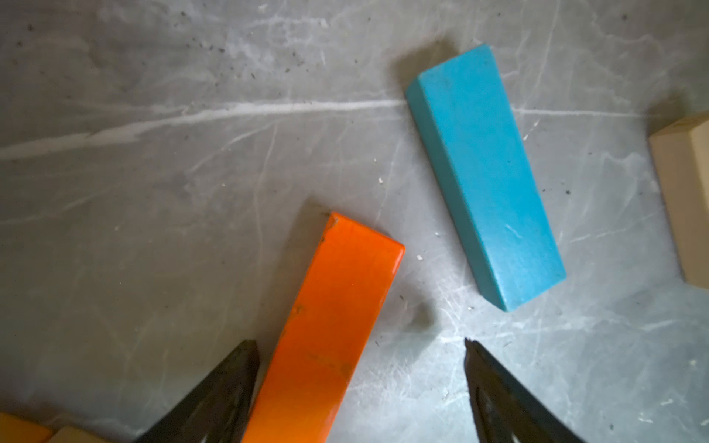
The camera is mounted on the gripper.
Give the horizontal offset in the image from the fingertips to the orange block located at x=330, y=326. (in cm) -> 0.9 left
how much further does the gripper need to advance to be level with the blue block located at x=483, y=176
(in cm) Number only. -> 2.5
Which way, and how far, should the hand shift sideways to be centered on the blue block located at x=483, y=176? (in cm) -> 4.7 right
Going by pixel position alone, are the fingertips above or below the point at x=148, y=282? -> below
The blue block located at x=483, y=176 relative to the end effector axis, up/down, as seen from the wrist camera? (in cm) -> 5.8 up
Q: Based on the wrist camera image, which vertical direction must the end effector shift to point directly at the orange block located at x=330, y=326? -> up
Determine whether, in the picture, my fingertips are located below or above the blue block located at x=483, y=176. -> below
